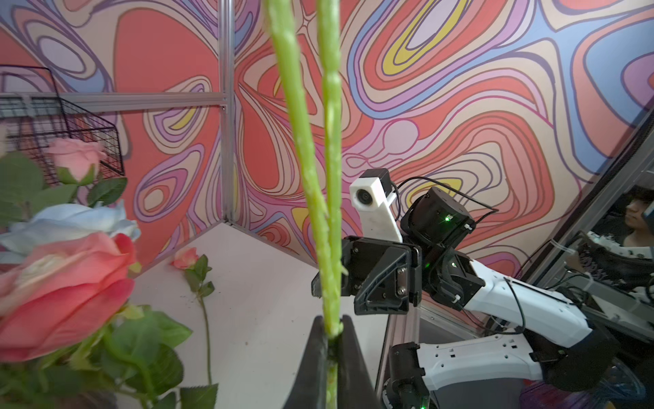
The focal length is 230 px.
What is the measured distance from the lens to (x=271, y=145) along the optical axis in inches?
30.75

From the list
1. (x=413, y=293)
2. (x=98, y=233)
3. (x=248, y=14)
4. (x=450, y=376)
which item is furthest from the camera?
(x=248, y=14)

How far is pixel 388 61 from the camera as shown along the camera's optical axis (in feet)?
1.832

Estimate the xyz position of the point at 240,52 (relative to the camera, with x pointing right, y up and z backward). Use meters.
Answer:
(-0.272, 0.427, -0.704)

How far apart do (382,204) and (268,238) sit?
78.7cm

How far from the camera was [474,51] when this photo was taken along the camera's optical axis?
492mm

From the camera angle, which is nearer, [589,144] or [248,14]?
[589,144]

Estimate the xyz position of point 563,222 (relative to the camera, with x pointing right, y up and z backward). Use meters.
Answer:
(0.561, -0.048, -0.547)

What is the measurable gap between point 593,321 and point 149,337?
562 mm

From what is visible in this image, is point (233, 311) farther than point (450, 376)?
Yes

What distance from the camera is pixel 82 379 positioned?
162 millimetres

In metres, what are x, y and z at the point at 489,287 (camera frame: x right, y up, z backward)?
(0.232, -0.118, -0.331)

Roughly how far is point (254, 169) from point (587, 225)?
3.062 feet

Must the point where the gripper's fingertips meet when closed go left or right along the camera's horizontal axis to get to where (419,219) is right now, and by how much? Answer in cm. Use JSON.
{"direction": "right", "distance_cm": 12.5}

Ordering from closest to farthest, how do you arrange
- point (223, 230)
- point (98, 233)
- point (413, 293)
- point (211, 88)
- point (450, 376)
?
point (98, 233)
point (413, 293)
point (450, 376)
point (211, 88)
point (223, 230)

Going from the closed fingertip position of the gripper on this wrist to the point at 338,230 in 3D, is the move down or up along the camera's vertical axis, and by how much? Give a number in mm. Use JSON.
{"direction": "up", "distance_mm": 42}

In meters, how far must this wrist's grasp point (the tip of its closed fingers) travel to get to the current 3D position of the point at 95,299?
0.141

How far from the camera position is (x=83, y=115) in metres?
0.482

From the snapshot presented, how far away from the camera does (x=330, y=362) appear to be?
0.261 feet

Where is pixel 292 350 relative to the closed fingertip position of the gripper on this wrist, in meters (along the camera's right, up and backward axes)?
(-0.093, -0.302, -0.483)

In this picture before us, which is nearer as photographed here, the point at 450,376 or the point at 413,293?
the point at 413,293

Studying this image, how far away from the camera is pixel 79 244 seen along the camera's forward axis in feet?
0.460

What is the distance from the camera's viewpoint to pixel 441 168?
1.987 ft

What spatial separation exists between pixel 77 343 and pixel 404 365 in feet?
1.639

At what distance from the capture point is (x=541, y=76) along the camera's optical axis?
1.539 feet

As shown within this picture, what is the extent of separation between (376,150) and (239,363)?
607mm

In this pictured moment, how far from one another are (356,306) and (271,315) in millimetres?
523
